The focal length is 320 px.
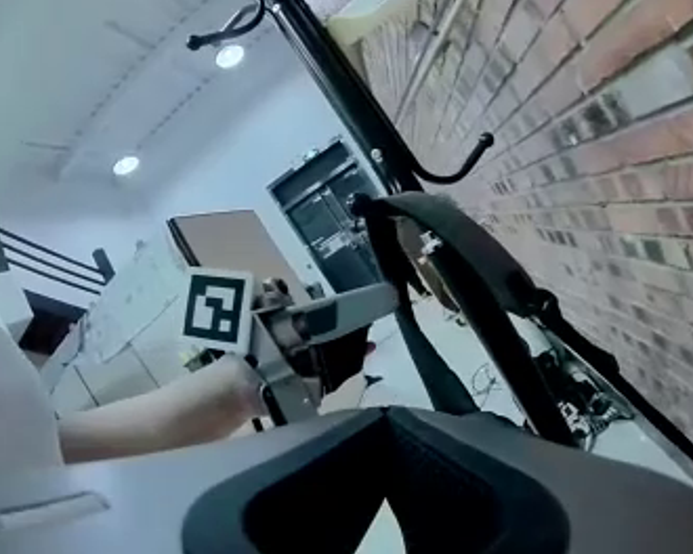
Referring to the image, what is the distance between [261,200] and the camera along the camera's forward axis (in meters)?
5.985

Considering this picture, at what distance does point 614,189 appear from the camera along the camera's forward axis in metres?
0.397

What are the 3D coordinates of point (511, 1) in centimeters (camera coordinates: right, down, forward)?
(23.3, -41.5, 33.6)

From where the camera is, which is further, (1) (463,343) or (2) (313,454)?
(1) (463,343)

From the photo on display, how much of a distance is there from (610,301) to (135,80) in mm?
6956

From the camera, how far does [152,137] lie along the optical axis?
5.795 metres

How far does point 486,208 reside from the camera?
1.322m

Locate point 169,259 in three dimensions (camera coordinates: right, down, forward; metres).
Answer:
(-1.097, -0.099, 1.874)

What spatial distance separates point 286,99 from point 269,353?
6.350m

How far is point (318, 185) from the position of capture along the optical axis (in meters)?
5.852

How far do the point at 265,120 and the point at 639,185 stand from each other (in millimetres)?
6326

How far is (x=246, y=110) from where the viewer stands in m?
5.620

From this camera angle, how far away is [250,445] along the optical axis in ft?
0.274

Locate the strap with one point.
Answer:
(456, 250)

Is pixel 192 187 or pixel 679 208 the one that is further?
pixel 192 187

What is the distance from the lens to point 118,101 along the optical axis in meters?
4.792

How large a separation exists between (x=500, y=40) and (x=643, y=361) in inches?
32.24

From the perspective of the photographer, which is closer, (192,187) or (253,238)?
(253,238)
